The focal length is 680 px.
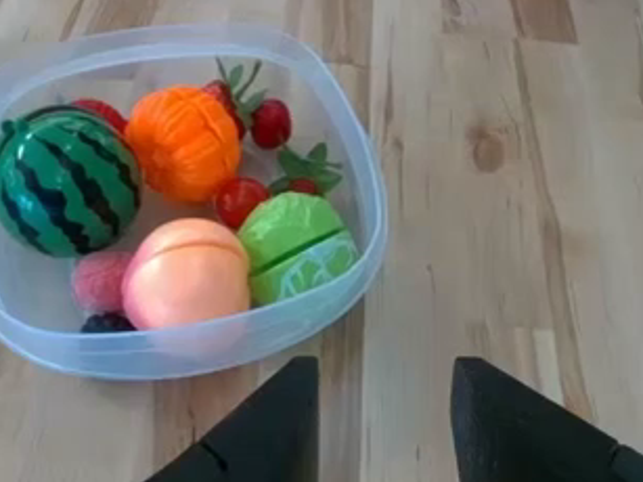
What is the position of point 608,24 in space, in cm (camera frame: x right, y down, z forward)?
(18.6, -14.0, 44.0)

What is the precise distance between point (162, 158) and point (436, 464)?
171mm

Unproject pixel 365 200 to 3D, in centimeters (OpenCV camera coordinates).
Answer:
(2.1, -1.9, 32.3)

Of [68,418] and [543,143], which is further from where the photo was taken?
[543,143]

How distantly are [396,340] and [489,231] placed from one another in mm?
79

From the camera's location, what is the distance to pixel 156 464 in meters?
0.26

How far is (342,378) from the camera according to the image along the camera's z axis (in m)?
0.28

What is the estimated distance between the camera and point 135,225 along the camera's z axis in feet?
1.06

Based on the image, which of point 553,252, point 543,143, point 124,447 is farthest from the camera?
point 543,143

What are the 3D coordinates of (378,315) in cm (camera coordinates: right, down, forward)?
(2.6, 3.4, 30.4)

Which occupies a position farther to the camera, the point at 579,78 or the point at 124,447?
the point at 579,78

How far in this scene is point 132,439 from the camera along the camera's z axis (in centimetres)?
26.4

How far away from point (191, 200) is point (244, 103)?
0.07 metres

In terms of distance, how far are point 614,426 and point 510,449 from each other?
0.763ft

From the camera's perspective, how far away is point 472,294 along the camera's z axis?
12.34 inches

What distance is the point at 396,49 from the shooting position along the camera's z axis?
0.41m

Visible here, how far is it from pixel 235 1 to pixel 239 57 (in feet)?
0.18

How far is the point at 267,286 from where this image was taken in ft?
0.88

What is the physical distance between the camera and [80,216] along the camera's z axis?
27.7 centimetres

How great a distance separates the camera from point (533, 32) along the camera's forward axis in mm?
428

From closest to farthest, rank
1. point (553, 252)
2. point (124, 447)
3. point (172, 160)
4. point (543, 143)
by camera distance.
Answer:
1. point (124, 447)
2. point (172, 160)
3. point (553, 252)
4. point (543, 143)

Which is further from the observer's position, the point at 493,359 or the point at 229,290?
the point at 493,359

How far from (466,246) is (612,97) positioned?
0.15m
